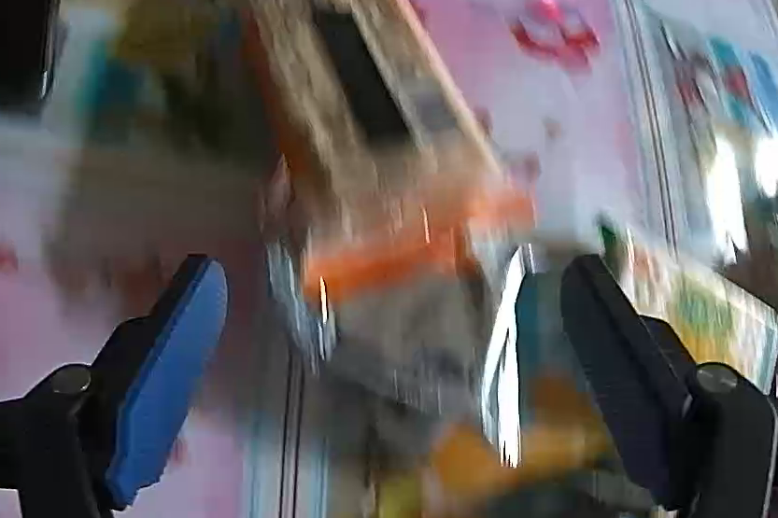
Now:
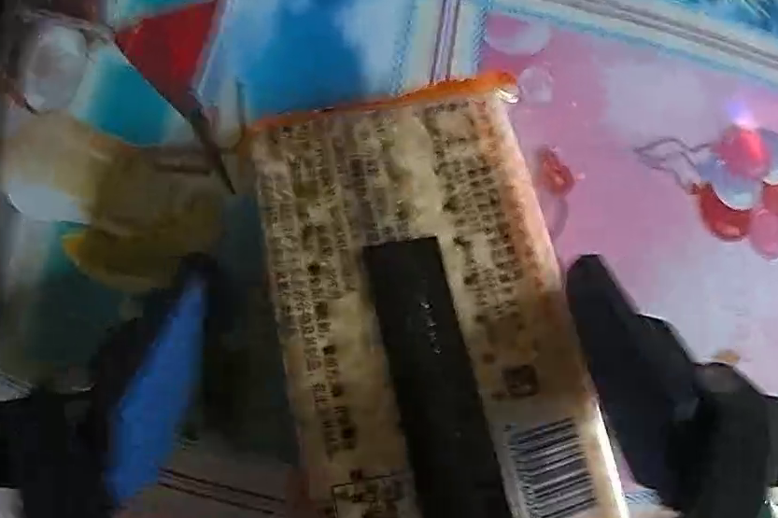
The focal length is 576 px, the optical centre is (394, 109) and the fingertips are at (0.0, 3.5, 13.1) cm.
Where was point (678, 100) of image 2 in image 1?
out of view
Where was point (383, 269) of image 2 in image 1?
[326, 25]
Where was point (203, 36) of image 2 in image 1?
out of view
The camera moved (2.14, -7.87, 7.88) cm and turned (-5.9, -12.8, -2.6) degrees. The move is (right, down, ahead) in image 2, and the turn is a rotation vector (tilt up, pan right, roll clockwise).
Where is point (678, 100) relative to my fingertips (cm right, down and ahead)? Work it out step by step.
Match in image 1: out of view, so can't triangulate
Depth ≈ 15.3 cm
Right of the camera ≈ 8.3 cm
Down from the camera ≈ -0.3 cm
Offset = (right, down, depth) - fingertips = (8.3, -0.3, 15.3) - (0.0, 3.5, 13.1) = (8.3, -3.8, 2.2) cm
Would closing now pinch that exact spot? no
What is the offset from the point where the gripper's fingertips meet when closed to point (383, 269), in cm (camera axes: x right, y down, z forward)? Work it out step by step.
Match in image 1: (326, 25)
Lens distortion: small
With the camera's turn undone = (326, 25) rotated by (5.9, 12.8, 2.6) degrees = (461, -37)
Disparity in y = -37 - 269 = -306 px
Pixels from centre = -37 - 109 = -146 px
Depth = (focal length · move down - pixels from centre · move ahead) / disparity = (576 · (-7.87) - (-146) · 7.88) / (-306) = (-4533.12 - (-1150.48)) / (-306) = -3382.64 / (-306) = 11.1 cm
Right of the camera = (x - centre x) · depth / focal length = (383 - 394) · 11.1 / 576 = -0.2 cm
Down from the camera = (y - centre y) · depth / focal length = (269 - 109) · 11.1 / 576 = 3.1 cm
Offset = (right, down, depth) - fingertips = (-0.2, 3.1, 11.1) - (0.0, 3.5, 13.1) = (-0.2, -0.4, -2.0) cm
Would closing now pinch that exact spot? yes
